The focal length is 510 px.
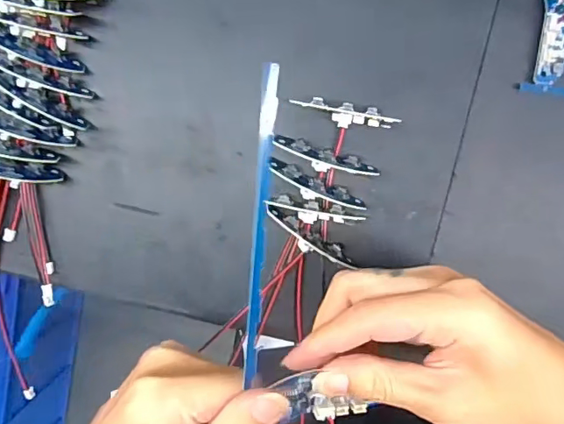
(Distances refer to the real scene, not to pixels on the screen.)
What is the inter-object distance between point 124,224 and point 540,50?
27.0 centimetres

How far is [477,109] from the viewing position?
302mm

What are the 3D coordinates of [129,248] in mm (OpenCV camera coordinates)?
(-98, 23, 327)

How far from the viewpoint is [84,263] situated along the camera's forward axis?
0.329m

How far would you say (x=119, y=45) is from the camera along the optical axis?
314 mm

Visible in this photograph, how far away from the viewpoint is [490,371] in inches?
8.34

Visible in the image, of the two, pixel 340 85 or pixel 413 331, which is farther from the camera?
pixel 340 85

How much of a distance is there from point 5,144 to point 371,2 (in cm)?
23.0

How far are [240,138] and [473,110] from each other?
0.140m

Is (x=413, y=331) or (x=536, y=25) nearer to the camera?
(x=413, y=331)

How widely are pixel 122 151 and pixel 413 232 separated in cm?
18.6

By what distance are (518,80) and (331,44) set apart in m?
0.111

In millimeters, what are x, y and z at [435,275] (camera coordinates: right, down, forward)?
(70, 29, 234)

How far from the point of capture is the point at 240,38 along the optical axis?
307 millimetres

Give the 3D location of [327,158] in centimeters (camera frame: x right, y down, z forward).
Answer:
(2.7, -3.1, 29.6)

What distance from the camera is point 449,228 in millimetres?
312

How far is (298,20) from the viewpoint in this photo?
30.4cm

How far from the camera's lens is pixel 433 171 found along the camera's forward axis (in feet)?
1.010

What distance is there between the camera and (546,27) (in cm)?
29.1

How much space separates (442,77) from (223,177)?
0.144 meters
